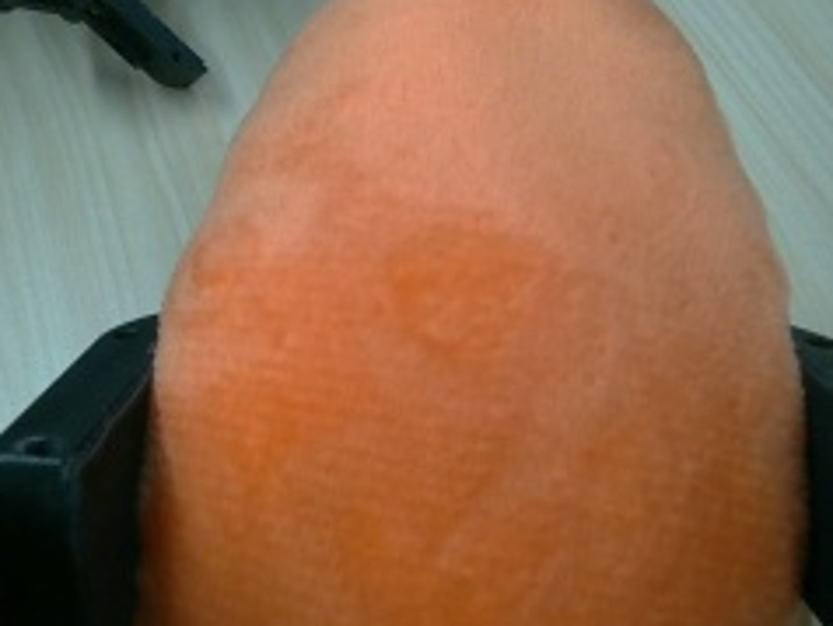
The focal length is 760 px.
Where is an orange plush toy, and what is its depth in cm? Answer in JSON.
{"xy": [474, 484], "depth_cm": 6.0}
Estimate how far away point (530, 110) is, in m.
0.07
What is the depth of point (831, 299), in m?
0.24
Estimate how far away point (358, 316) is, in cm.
6.2
